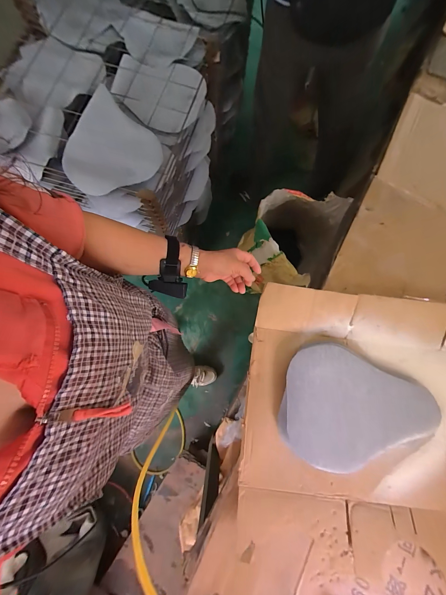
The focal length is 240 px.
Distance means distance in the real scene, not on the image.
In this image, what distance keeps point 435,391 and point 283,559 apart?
52.6 cm

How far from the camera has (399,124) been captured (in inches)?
29.61

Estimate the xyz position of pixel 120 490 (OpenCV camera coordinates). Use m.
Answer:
(-0.497, 0.937, 1.174)

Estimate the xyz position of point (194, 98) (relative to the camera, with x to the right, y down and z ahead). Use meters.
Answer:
(-0.088, -0.607, 0.738)

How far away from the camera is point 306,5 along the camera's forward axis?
58.6cm

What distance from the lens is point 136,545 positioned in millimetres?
331

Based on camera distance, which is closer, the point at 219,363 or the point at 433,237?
the point at 433,237

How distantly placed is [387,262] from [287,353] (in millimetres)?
374

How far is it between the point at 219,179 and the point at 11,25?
93.9 centimetres

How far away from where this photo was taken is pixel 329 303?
60.3 cm

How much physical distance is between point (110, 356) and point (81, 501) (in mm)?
164

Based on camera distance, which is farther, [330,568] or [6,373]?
[330,568]

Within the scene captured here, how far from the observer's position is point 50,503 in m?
0.22

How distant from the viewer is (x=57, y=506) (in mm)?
229

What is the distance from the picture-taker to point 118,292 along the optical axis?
0.31 meters

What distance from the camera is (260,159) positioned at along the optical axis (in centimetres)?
136.4

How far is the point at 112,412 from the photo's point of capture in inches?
9.91

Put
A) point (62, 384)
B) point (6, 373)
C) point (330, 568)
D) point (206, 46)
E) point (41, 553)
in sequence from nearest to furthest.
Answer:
point (6, 373) → point (62, 384) → point (330, 568) → point (206, 46) → point (41, 553)

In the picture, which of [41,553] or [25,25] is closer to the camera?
[25,25]

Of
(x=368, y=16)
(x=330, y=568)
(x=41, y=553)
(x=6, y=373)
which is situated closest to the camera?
(x=6, y=373)

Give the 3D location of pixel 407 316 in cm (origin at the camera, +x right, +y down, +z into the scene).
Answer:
(46.3, 4.8, 60.5)

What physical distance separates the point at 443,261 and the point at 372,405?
0.45 meters

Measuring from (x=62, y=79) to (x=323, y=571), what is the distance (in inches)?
57.30
